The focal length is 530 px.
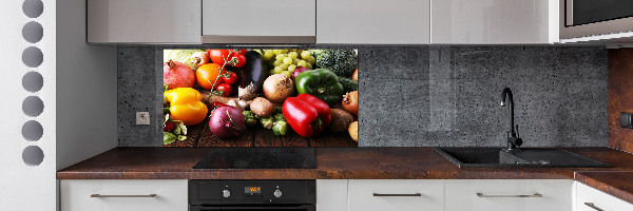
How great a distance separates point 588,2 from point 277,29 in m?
1.20

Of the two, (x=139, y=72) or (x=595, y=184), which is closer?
(x=595, y=184)

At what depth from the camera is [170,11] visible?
2230 mm

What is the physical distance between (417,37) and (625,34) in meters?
0.76

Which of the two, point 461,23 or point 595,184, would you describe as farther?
point 461,23

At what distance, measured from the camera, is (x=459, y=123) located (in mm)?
2641

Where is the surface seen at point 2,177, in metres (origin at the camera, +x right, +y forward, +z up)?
(-1.19, 2.03, -0.27)

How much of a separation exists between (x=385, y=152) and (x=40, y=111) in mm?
1451

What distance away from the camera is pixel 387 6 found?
2.24 m

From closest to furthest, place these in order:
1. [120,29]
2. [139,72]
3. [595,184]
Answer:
[595,184], [120,29], [139,72]

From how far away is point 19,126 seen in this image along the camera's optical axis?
203 cm

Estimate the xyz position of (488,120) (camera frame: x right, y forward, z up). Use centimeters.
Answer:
(85, 264, -8)

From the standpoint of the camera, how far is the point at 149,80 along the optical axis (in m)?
2.63

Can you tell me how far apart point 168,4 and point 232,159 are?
0.70 m

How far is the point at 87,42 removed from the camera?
2.25 meters

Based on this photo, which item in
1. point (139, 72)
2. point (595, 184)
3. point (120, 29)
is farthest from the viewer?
point (139, 72)

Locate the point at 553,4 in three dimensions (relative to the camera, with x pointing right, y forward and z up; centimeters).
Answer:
(100, 225, 42)

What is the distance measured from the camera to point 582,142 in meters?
2.64

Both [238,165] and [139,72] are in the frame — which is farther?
[139,72]

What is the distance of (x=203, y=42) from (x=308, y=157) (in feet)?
2.16

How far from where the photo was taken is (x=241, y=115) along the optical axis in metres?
2.64

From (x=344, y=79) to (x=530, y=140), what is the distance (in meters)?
0.97

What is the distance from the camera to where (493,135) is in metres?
2.64
